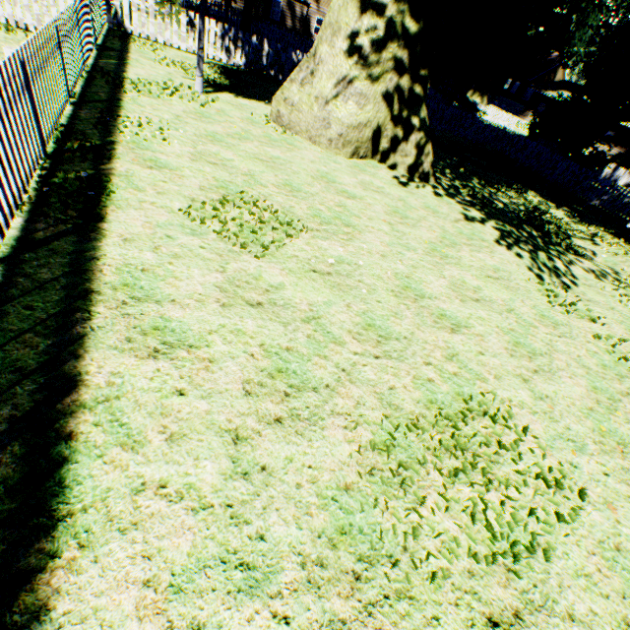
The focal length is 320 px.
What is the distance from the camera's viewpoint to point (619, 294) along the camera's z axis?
27.6 feet

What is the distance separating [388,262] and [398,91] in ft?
20.0

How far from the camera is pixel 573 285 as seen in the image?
7.93m

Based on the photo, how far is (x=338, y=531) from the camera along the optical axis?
240cm

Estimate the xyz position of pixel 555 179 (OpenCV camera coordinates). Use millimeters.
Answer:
(13729, -7721, 17969)

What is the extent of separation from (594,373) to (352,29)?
9186 mm

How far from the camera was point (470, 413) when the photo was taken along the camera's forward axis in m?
3.66

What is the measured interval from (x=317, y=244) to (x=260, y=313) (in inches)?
80.9

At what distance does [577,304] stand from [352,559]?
7499 mm

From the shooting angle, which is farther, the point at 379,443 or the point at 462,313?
the point at 462,313

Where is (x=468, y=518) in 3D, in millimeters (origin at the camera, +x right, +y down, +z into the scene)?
(1352, 1796, 2783)

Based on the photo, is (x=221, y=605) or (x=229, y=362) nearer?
(x=221, y=605)

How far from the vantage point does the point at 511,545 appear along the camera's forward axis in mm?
2691

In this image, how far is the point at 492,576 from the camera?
8.23 feet

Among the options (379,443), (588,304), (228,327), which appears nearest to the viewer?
(379,443)

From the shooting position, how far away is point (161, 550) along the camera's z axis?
6.63 ft

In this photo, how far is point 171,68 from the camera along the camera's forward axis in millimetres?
10484

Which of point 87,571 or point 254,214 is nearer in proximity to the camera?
point 87,571

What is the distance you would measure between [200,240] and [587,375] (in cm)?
628

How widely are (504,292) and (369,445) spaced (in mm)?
4835

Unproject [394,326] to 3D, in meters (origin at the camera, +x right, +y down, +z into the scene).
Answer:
(1.10, 0.16, 4.38)

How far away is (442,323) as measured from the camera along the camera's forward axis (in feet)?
15.7

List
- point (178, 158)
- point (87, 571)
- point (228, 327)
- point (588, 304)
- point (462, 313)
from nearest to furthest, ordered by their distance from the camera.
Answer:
point (87, 571) → point (228, 327) → point (462, 313) → point (178, 158) → point (588, 304)
